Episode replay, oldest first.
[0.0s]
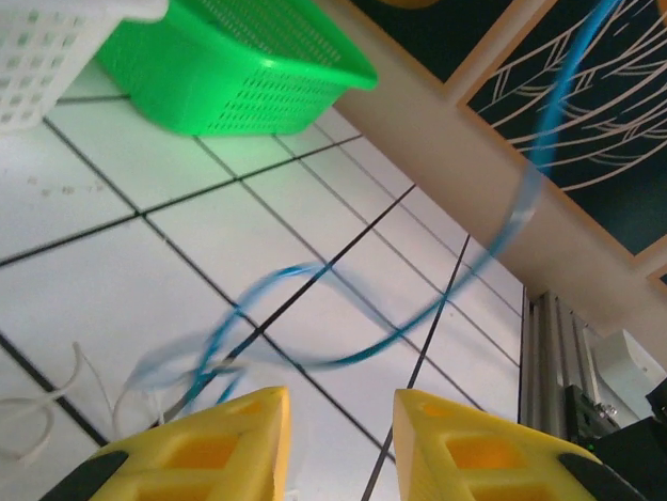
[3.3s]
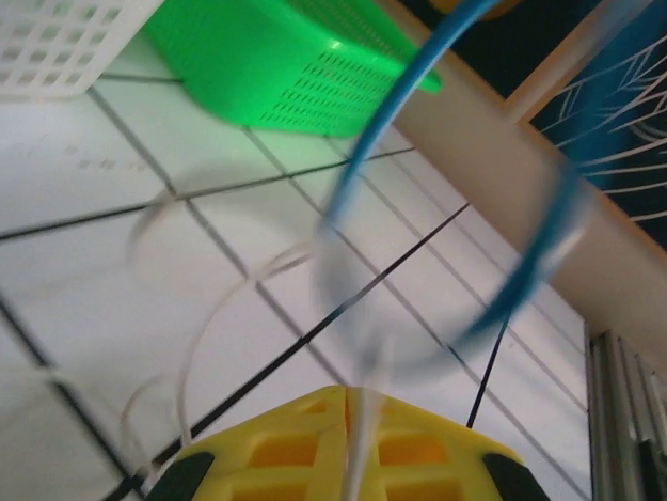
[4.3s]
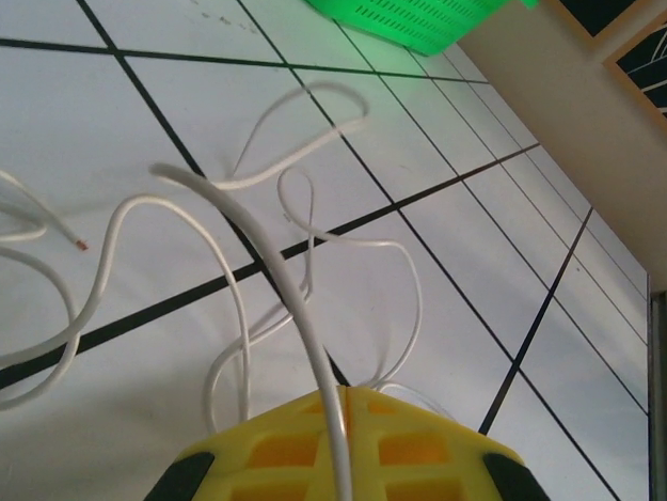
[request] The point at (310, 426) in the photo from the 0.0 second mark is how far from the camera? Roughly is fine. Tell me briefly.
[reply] That's 0.22 metres.
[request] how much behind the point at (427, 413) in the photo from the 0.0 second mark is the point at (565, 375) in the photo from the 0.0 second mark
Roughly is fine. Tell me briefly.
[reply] Close to 0.38 metres.
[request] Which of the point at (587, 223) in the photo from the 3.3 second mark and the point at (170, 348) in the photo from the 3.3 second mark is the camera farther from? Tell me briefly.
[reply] The point at (587, 223) in the photo from the 3.3 second mark, it's more distant.
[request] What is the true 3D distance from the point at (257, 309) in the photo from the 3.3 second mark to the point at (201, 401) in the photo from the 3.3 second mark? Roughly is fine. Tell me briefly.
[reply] Best guess: 0.06 metres.
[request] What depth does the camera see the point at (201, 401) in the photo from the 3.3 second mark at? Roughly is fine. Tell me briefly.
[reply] Maybe 0.16 metres.
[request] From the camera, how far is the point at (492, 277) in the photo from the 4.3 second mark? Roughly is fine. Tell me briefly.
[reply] The point at (492, 277) in the photo from the 4.3 second mark sits about 0.25 metres away.
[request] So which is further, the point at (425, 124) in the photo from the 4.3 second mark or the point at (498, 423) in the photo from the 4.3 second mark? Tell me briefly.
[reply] The point at (425, 124) in the photo from the 4.3 second mark sits farther back.
